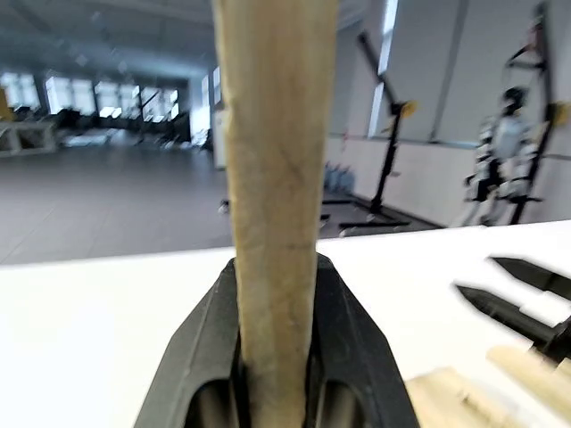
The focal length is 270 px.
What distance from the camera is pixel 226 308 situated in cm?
6.5

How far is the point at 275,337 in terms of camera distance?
0.180 ft

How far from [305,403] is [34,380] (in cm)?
32.1

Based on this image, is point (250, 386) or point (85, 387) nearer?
point (250, 386)

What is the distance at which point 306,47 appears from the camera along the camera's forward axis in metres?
0.04

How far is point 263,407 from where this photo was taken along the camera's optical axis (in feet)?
0.20

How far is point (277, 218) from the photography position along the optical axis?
4.6 centimetres

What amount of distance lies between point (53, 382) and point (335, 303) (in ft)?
1.04

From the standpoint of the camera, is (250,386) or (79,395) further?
(79,395)

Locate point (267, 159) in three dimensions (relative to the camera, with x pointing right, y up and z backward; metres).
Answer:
(-0.003, 0.012, -0.042)

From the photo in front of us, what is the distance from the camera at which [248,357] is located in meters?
0.06

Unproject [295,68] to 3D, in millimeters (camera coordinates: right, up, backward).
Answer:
(1, 23, -38)

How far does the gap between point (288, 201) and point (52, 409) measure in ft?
1.02

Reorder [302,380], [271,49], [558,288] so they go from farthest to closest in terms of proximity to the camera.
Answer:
[558,288] → [302,380] → [271,49]

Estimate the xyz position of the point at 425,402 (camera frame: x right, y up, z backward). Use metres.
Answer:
(0.118, -0.143, -0.230)

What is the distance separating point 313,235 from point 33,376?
0.34 meters

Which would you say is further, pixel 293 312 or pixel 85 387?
pixel 85 387

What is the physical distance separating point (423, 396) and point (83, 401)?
0.30 meters

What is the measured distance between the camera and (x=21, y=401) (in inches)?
9.00

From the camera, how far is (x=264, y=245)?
48 mm

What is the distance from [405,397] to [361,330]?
0.58 inches

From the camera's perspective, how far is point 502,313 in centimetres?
23.1

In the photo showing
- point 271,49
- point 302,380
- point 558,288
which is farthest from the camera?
point 558,288
